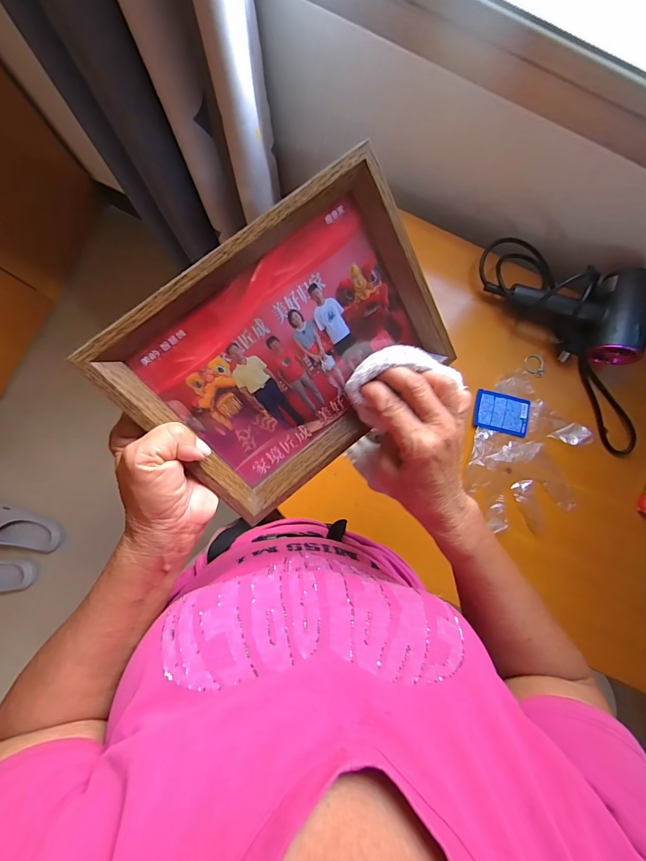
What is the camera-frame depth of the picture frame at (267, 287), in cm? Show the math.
Edge pixels: (106, 395), (389, 187)
True size across the line of sight ≈ 26.0 cm
Apparent size = √((389 − 106)² + (395 − 187)²) = 351 px
Focal length ≈ 370 px
Depth = focal length × true size / apparent size = 370 × 26.0 / 351 = 27.4 cm
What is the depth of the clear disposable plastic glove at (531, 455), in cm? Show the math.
Edge pixels: (529, 376), (529, 528)
True size across the line of sight ≈ 24.0 cm
Apparent size = 528 − 376 = 152 px
Depth = focal length × true size / apparent size = 370 × 24.0 / 152 = 58.4 cm
